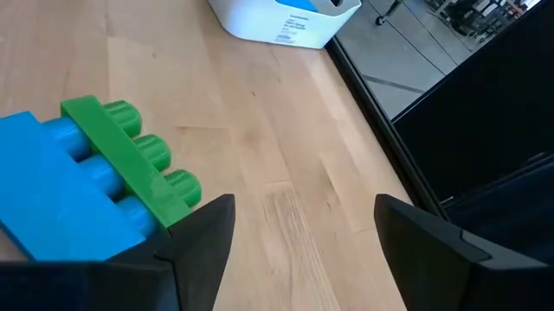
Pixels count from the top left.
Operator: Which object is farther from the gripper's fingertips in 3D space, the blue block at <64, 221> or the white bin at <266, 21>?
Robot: The white bin.
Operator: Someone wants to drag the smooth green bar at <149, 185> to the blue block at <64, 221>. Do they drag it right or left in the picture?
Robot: Left.
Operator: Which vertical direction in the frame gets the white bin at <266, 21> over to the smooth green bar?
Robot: Down.
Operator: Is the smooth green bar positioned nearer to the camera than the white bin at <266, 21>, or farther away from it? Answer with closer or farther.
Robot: Closer.
